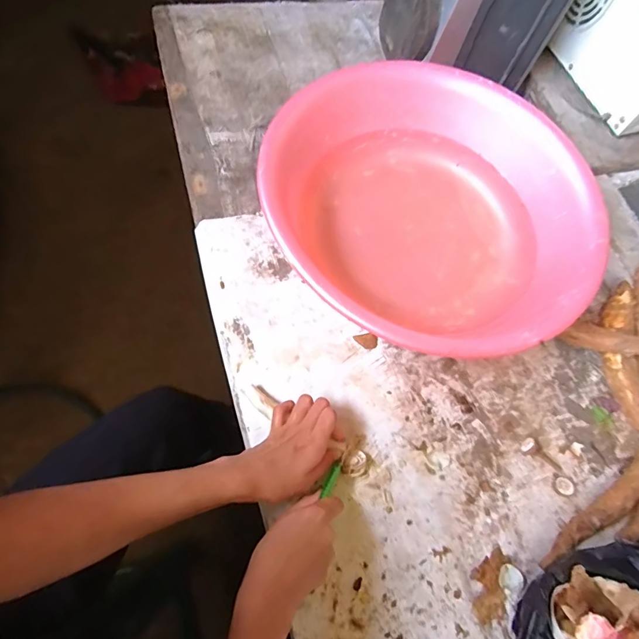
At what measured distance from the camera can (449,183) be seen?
623 millimetres

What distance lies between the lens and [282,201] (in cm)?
50.0

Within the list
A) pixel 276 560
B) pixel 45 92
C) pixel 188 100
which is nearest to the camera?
pixel 276 560

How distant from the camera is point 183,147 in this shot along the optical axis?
0.633 metres

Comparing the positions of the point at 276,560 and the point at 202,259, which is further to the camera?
the point at 202,259

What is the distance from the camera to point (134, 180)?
1.290 m

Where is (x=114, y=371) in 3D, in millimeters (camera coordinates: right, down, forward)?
(-517, 132, 1071)

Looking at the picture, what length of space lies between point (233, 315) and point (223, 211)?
0.155 m

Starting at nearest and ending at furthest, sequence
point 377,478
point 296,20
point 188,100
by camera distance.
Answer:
point 377,478
point 188,100
point 296,20

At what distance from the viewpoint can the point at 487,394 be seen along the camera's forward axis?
53.1 cm

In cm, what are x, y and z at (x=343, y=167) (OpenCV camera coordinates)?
(3.5, -21.6, 60.5)

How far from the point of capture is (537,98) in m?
0.737

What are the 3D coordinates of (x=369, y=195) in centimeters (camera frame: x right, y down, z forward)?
(7.1, -17.7, 60.5)

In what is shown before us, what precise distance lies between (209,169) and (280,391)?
34.0 cm

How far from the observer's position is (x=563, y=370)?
0.560m

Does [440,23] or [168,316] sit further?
[168,316]

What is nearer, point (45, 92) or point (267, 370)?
point (267, 370)

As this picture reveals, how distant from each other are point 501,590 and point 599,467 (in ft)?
0.639

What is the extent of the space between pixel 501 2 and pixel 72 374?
1120 millimetres

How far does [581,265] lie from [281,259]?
1.190ft

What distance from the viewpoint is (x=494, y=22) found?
0.613 m

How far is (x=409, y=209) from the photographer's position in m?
0.609

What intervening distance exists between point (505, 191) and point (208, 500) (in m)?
0.556
